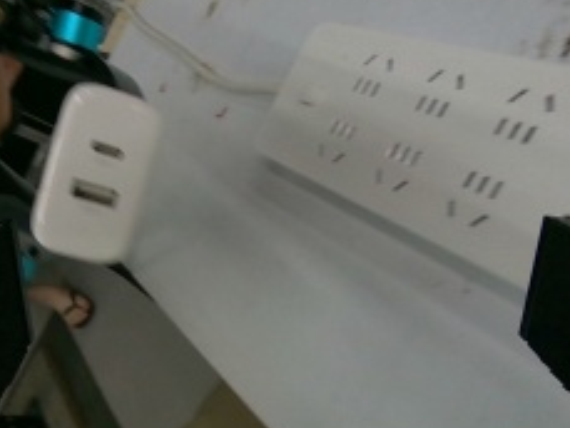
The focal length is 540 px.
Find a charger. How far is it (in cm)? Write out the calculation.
Pixel: (95, 172)
Edges: (73, 258), (118, 90)
Size in pixels = √((118 − 73)² + (258 − 90)²) = 174 px
Real size ≈ 4.5 cm
Depth = focal length × real size ÷ size in pixels = 540 × 4.5 ÷ 174 = 14.0 cm
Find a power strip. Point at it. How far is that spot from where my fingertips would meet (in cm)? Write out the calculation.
Where the fingertips would meet: at (263, 272), depth ≈ 11.2 cm
Power strip: at (494, 145), depth ≈ 22.5 cm
Ahead = object depth − fingertip depth = 22.5 − 11.2 = 11.3 cm
Right of the fingertips ≈ 10.6 cm
Down from the fingertips ≈ -4.6 cm
Straight-line distance = √(ahead² + right² + down²) = √(11.3² + 10.6² + (-4.6)²) = 16.2 cm
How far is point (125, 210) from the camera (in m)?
0.141
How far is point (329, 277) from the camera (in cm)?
29.7
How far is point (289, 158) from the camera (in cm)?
30.3
